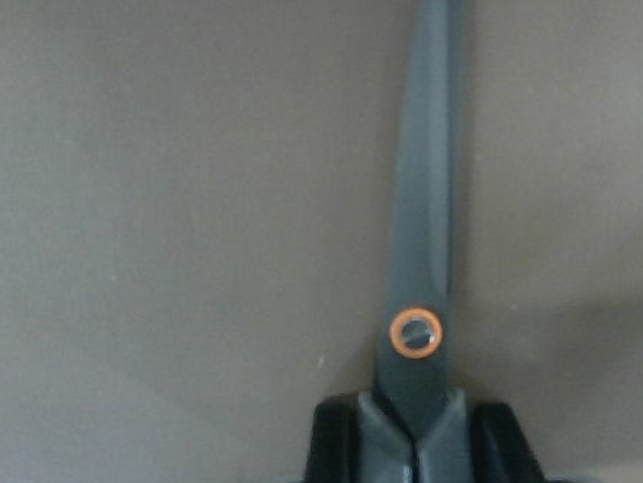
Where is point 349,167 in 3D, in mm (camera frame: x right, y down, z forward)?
(6, -17, 156)

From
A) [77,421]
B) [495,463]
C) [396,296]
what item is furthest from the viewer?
[77,421]

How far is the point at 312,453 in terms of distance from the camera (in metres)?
0.130

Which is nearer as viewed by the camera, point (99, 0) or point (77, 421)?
point (99, 0)

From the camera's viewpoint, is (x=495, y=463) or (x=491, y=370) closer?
(x=495, y=463)

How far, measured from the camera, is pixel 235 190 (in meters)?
0.158

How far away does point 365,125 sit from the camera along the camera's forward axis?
153 mm

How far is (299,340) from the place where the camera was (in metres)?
0.165

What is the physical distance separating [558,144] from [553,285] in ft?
0.109

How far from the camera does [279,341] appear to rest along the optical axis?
0.166m

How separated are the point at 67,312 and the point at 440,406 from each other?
0.091m

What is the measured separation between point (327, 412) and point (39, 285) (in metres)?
0.076

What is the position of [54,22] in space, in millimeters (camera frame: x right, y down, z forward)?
(-58, -48, 153)

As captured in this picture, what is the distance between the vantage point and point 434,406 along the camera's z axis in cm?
14.7

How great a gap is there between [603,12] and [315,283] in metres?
0.088

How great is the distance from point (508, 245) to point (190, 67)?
0.272ft

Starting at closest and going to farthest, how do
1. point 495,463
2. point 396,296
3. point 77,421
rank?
point 495,463, point 396,296, point 77,421

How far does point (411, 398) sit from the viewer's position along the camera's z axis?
147 millimetres

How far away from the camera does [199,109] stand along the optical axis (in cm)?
15.5

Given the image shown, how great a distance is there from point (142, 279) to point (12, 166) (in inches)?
1.53

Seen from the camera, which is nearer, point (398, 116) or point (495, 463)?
point (495, 463)

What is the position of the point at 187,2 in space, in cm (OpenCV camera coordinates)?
(-2.9, -5.2, 15.0)

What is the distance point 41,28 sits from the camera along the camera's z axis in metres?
0.154
